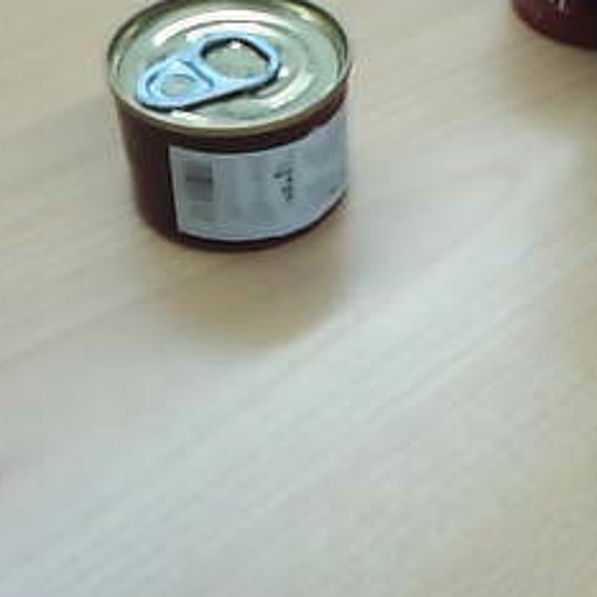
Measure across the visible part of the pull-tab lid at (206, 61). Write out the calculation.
Actual size ≈ 5.3 cm
Edge pixels: (110, 66), (347, 55)
Size in pixels = √((347 − 110)² + (66 − 55)²) = 237 px
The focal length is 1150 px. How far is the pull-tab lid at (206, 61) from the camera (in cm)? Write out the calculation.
Distance from the camera = focal length × actual size ÷ size in pixels = 1150 × 5.3 ÷ 237 = 25.7 cm
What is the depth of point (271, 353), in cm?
25.1
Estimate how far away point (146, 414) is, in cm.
23.9
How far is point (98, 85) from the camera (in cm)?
32.1
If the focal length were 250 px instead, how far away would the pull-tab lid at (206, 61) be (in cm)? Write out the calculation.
Distance from the camera = focal length × actual size ÷ size in pixels = 250 × 5.3 ÷ 237 = 5.6 cm
